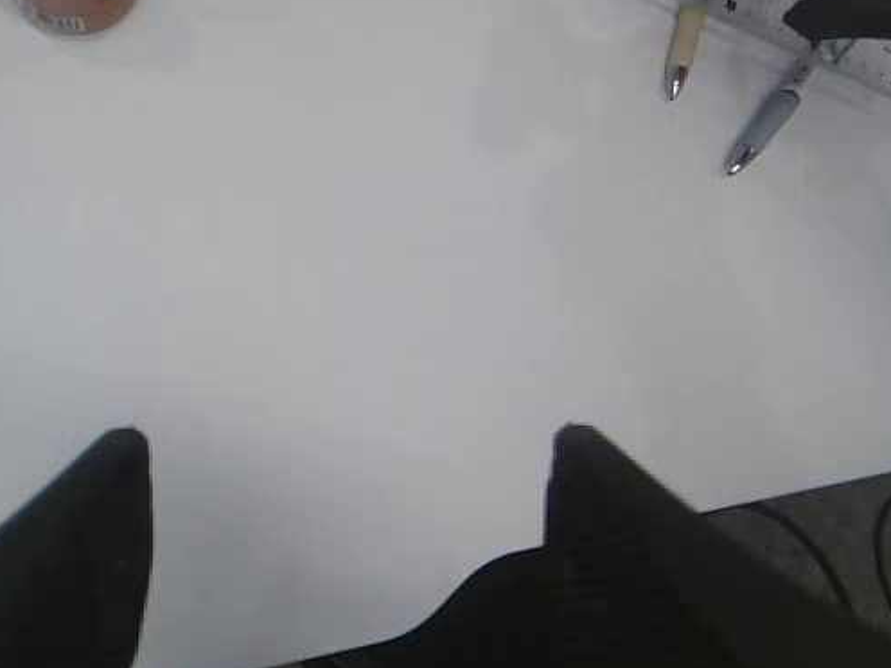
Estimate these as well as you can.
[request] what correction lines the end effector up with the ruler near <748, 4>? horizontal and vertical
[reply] right 8.4 in, up 1.1 in
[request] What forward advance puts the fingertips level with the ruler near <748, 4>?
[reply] 15.3 in
